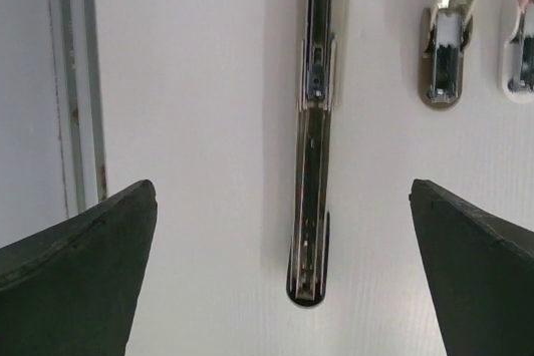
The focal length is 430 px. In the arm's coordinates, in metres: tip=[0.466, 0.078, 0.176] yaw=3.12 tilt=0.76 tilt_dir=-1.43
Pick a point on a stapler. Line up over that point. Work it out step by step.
Stapler: at (314, 96)
Where the gripper would land: (316, 137)
Gap right in the image ~ -0.001 m
Gap up in the image ~ 0.027 m
Image right, in the arm's axes = (cos(yaw), sin(yaw)) = (cos(3.12), sin(3.12)) = (-1.000, 0.022)
Image up, in the arm's axes = (-sin(yaw), cos(yaw)) = (-0.022, -1.000)
Move = gap right * image right + gap up * image up = -0.001 * (-1.000, 0.022) + 0.027 * (-0.022, -1.000) = (0.000, -0.027) m
Target = tip + move = (0.466, 0.078) + (0.000, -0.027) = (0.466, 0.051) m
Length of the move = sqrt(0.000**2 + (-0.027)**2) = 0.027 m
Already lined up (within 0.02 m)? 0.027 >= 0.02, so no
